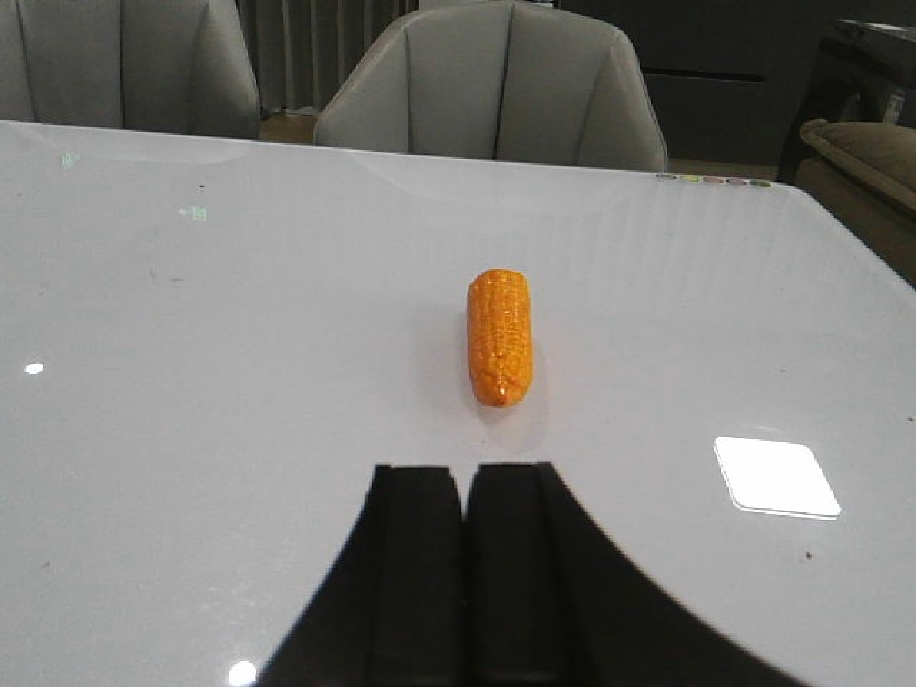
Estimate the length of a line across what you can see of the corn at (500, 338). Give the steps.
Physical span ≈ 4.1 cm
Edges: (467, 338), (533, 338)
Apparent span = 533 − 467 = 66 px
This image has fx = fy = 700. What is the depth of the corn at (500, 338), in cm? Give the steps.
Depth = focal length × physical span / apparent span = 700 × 4.1 / 66 = 43.5 cm
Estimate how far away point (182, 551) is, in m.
0.315
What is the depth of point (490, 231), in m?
0.677
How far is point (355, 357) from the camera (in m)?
0.464
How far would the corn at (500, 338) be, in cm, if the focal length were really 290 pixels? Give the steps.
Depth = focal length × physical span / apparent span = 290 × 4.1 / 66 = 18.0 cm
